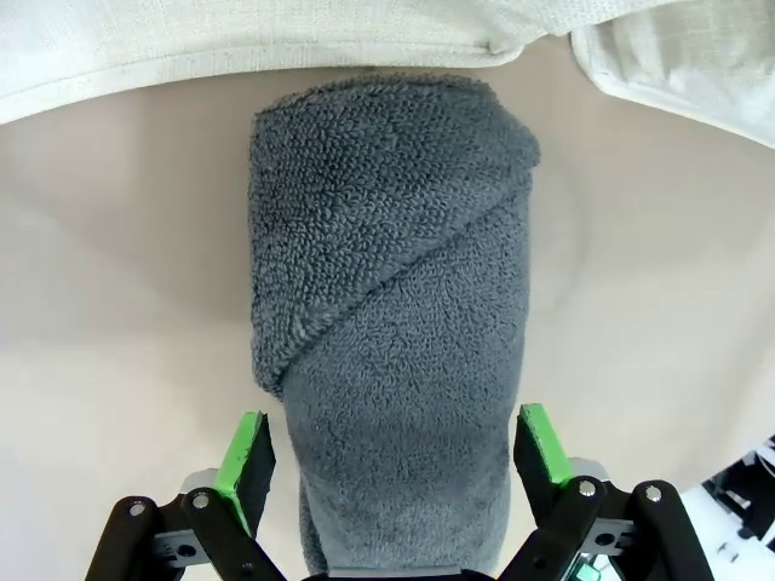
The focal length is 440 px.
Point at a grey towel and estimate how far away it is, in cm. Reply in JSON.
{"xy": [388, 328], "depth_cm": 10.9}
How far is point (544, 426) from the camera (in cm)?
11.9
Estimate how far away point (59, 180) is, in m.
0.13
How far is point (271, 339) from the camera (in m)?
0.11
